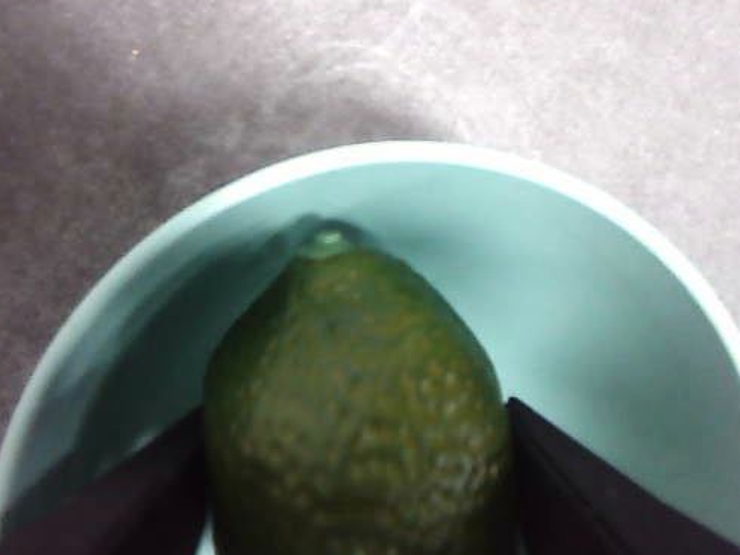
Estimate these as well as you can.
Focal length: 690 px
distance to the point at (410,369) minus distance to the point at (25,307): -1.9 inches
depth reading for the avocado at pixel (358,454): 3.7 inches
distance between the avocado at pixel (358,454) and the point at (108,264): 3.3 inches
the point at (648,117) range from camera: 7.0 inches
